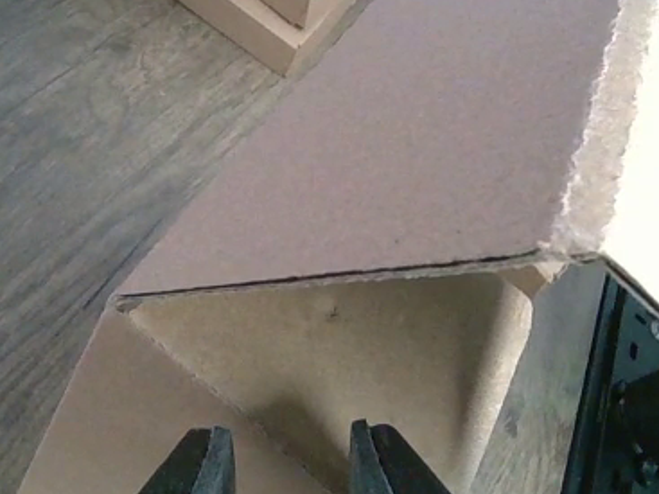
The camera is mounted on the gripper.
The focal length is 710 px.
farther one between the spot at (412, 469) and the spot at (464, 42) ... The spot at (464, 42).
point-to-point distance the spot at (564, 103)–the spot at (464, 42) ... 3.1 cm.
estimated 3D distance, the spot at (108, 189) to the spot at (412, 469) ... 36.4 cm.
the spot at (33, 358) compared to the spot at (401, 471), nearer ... The spot at (401, 471).
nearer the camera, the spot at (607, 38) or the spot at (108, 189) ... The spot at (607, 38).
